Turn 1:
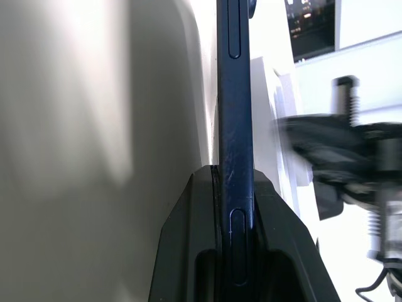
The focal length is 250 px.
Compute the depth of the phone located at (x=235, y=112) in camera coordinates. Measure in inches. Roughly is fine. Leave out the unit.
3
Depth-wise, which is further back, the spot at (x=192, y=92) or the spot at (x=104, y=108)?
spot at (x=192, y=92)
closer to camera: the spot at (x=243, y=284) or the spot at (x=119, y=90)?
spot at (x=243, y=284)
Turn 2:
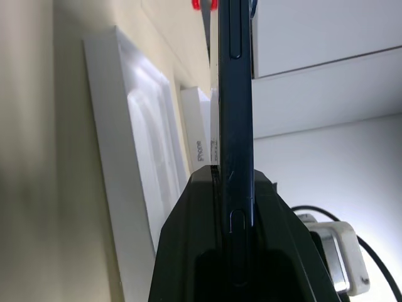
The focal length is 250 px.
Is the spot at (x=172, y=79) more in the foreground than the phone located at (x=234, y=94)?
no
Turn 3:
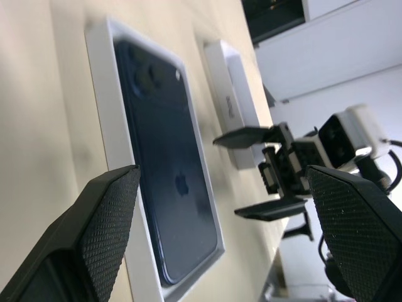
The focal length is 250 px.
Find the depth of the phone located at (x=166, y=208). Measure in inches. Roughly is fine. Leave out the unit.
6
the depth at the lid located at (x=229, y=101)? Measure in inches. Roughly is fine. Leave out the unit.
14
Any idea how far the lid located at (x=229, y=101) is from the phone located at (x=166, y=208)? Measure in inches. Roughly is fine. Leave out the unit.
9
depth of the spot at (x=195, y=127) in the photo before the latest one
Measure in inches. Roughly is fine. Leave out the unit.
15
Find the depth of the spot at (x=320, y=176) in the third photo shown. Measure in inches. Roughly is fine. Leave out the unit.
4
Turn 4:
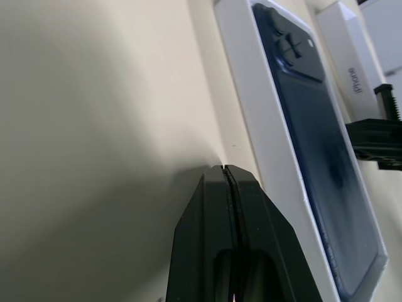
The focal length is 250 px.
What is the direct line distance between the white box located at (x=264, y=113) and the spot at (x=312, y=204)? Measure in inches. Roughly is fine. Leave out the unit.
2
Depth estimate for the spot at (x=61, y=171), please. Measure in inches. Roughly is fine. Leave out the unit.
3
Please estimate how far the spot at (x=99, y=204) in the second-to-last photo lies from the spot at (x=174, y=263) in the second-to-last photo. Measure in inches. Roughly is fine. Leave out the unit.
4
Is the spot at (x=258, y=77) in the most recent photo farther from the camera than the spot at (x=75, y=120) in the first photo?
yes
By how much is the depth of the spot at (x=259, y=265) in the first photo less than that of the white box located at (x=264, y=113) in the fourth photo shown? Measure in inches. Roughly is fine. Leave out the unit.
2
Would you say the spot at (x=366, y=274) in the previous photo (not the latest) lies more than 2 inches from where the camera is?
yes
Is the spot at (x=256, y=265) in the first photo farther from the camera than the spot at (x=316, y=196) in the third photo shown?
no
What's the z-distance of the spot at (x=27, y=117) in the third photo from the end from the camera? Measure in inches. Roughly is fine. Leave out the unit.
4
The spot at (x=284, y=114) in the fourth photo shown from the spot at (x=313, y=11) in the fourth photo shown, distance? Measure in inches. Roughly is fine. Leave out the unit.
11
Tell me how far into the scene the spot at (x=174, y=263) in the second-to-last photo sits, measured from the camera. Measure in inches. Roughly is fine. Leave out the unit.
6
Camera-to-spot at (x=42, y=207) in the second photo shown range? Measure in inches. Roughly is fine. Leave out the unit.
4
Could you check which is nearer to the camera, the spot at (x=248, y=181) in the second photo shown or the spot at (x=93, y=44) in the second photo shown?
spot at (x=248, y=181) in the second photo shown
